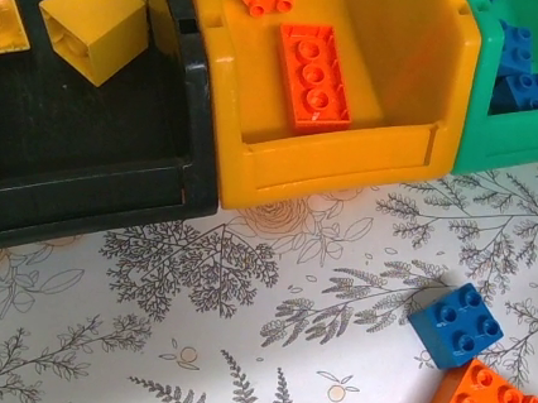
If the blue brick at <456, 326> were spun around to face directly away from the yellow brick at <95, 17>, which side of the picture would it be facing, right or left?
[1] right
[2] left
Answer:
1
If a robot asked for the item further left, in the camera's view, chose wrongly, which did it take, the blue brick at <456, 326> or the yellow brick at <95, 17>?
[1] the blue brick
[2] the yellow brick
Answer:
1
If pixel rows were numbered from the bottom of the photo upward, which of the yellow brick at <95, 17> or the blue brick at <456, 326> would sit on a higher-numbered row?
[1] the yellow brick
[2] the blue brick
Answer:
1
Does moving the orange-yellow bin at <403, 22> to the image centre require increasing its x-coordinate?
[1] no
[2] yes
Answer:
1
